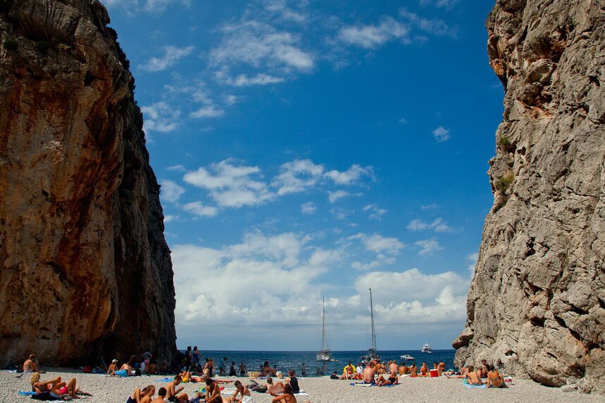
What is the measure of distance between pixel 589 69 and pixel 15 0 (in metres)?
31.8

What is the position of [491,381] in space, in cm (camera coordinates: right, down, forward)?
(933, 891, 2165)

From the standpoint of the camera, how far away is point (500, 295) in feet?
93.2

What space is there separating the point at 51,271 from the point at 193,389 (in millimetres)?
10724

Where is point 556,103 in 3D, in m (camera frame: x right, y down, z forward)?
(15.90, -6.12, 27.06)

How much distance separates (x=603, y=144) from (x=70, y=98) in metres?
28.0

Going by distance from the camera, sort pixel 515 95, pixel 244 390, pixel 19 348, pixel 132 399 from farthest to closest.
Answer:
pixel 515 95 > pixel 19 348 > pixel 244 390 > pixel 132 399

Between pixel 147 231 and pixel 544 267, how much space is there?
112 ft

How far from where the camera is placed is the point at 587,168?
69.4 feet

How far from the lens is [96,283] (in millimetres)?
26540

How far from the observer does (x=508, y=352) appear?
25.7m

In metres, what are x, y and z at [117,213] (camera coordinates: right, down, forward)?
(-13.86, 0.89, 32.94)

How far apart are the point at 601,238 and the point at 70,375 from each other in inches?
989

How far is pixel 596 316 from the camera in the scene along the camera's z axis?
739 inches

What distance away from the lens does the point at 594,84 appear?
21661 millimetres

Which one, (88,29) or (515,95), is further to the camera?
(515,95)

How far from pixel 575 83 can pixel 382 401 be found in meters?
19.2

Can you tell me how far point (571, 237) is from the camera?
70.4 feet

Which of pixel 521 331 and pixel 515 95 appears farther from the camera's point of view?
pixel 515 95

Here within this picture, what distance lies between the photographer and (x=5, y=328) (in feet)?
73.0

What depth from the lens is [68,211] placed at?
2514cm

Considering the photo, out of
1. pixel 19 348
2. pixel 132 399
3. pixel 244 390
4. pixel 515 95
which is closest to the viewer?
pixel 132 399

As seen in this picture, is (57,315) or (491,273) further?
(491,273)
